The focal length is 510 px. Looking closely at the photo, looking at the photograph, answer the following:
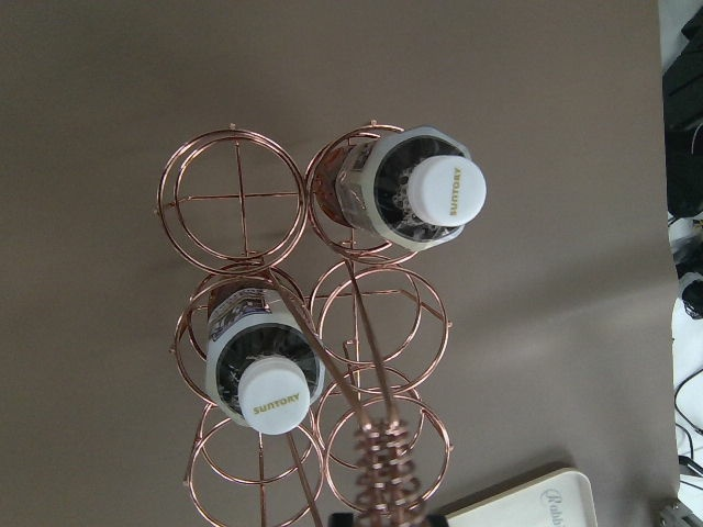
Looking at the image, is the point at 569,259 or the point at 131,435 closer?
the point at 131,435

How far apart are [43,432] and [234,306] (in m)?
0.334

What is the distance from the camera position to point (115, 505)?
548 mm

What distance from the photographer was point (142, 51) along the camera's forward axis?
0.428 m

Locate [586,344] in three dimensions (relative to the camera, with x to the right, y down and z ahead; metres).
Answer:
(0.291, 0.097, 0.636)

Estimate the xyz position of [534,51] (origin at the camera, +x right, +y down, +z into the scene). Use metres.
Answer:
(0.180, -0.213, 0.503)

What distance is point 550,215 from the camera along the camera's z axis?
1.858ft

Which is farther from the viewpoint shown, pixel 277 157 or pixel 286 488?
pixel 286 488

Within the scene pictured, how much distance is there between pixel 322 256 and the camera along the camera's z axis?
20.53 inches

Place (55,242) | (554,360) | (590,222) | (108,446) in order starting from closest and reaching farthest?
(55,242) < (108,446) < (590,222) < (554,360)

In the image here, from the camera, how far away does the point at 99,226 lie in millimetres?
464

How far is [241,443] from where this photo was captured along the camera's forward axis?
0.558 meters

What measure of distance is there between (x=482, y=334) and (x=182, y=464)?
1.193 ft

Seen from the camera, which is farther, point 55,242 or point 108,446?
point 108,446

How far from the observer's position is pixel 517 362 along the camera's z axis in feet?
2.035

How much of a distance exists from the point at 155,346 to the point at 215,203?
15.6 centimetres

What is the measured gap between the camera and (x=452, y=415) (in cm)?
62.1

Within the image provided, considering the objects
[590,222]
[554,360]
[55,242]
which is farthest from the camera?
[554,360]

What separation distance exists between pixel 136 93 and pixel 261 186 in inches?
5.17

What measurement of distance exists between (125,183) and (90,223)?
0.159 ft

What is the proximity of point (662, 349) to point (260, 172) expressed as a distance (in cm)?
56.1

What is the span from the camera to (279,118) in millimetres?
470

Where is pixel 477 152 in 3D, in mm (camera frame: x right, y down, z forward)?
(128, -117, 523)
